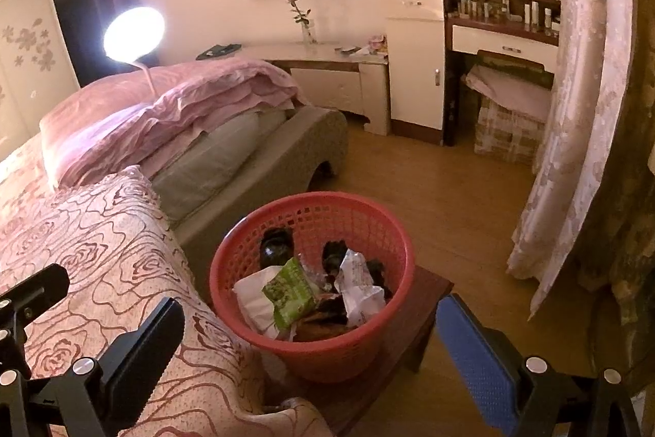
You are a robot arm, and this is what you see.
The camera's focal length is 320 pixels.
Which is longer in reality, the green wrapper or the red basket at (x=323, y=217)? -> the red basket
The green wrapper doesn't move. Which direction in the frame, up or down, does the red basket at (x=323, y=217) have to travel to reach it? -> down
